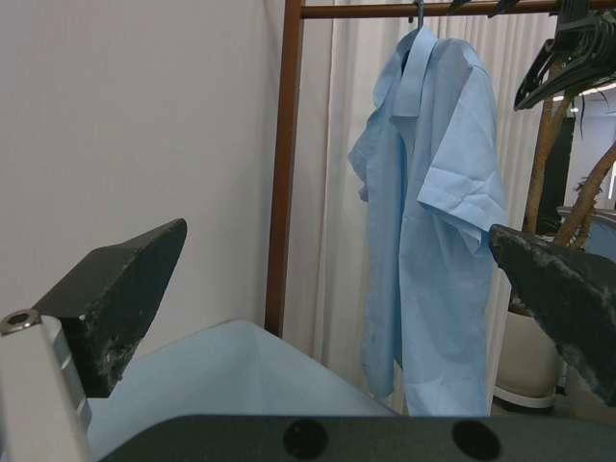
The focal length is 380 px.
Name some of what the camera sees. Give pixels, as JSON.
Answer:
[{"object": "shirt", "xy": [434, 192]}, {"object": "rail", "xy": [405, 11]}]

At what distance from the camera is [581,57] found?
0.521 m
